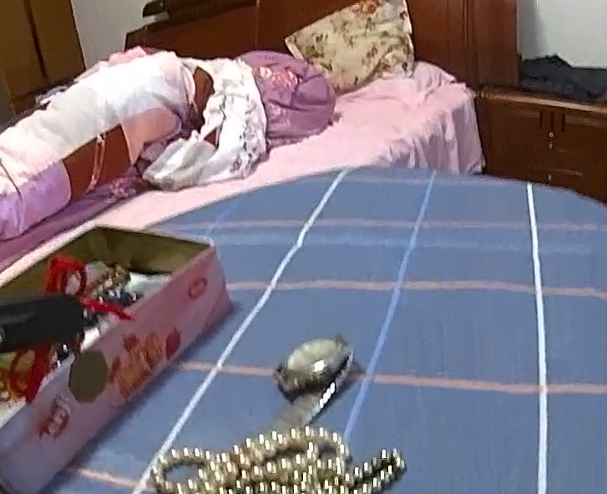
- At what distance from the camera does the point at (32, 211) appear?
- Estimated at 97.7 cm.
- At what distance from the camera does the point at (459, 276) appear?
- Estimated at 33.0 cm.
- At what distance from the camera does the point at (591, 116) appear?
- Estimated at 142.5 cm.
- At what distance from the camera does the point at (64, 55) appear?
- Estimated at 295.8 cm.
